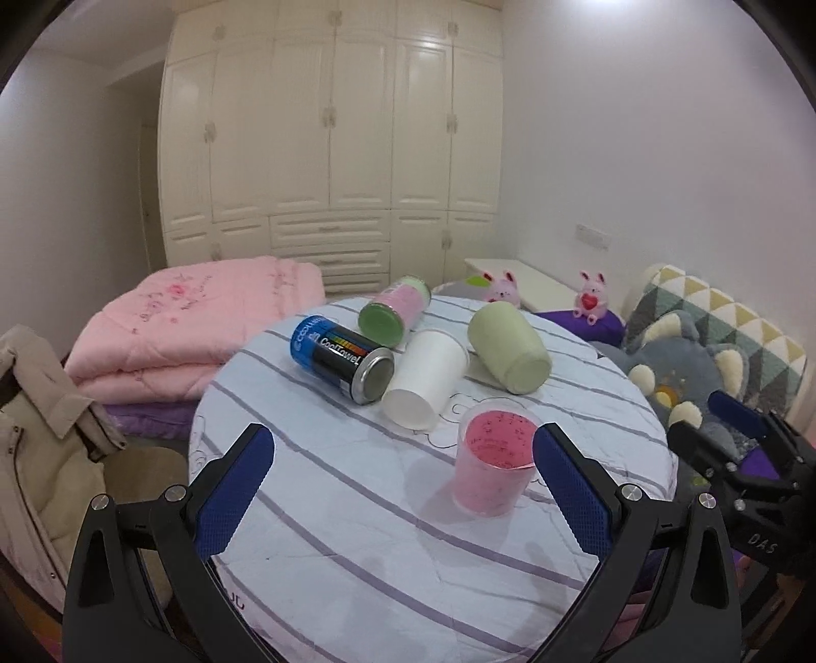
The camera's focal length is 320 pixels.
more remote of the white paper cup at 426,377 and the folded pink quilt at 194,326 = the folded pink quilt
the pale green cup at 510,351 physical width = 0.073 m
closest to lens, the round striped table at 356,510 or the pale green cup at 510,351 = the round striped table
